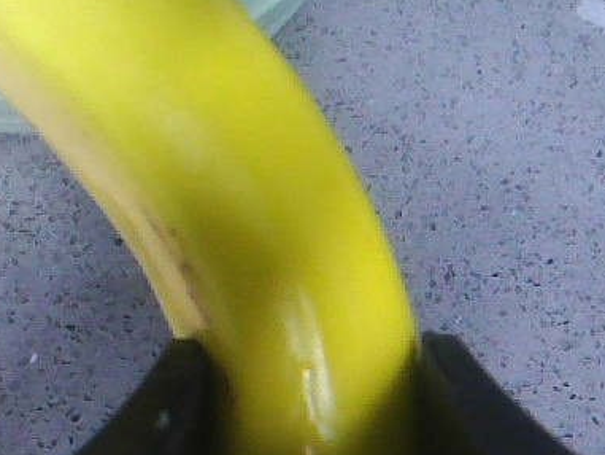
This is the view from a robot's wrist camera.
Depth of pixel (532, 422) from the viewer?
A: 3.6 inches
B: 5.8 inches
A: 3.6 inches

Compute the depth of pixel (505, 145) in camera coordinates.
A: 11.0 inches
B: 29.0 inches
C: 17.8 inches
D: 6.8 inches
A: 11.0 inches

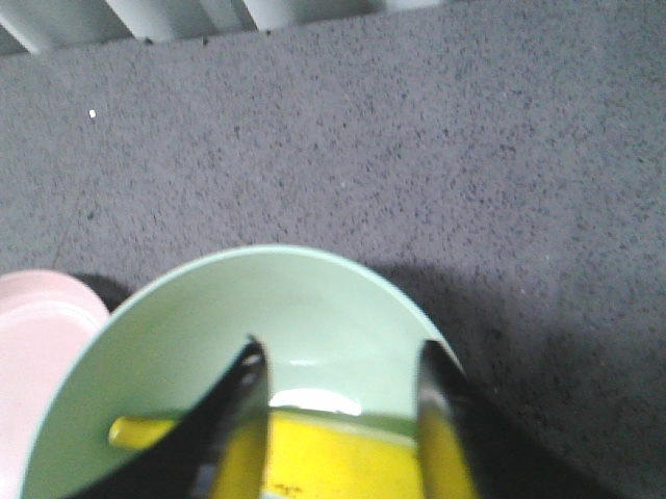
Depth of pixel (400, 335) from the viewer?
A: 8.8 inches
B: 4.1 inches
A: 8.8 inches

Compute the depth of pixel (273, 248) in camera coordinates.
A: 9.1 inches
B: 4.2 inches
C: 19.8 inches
A: 9.1 inches

